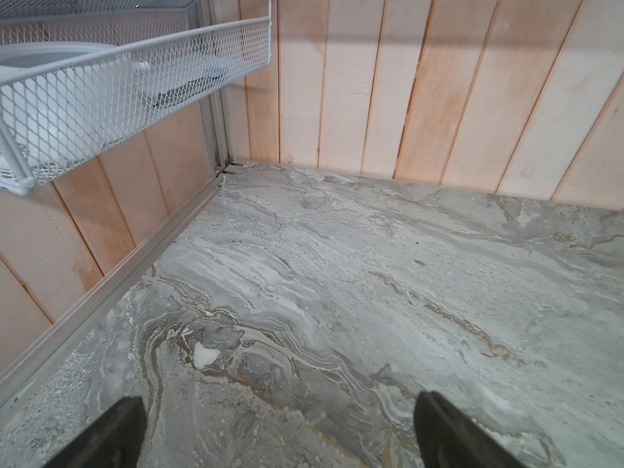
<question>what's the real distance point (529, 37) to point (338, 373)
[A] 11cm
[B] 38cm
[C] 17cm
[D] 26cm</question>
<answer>B</answer>
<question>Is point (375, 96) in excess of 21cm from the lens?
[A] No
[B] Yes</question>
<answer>B</answer>
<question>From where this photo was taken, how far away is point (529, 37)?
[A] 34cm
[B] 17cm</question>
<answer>A</answer>
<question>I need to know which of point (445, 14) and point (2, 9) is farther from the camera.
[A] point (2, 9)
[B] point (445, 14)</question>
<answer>B</answer>
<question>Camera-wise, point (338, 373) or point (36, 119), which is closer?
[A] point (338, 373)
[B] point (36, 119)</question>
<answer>B</answer>
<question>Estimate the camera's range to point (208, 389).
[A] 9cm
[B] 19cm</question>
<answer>B</answer>
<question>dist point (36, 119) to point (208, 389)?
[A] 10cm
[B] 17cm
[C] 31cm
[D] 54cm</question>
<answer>B</answer>
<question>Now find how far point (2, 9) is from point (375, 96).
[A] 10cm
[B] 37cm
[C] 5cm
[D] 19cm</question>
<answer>B</answer>
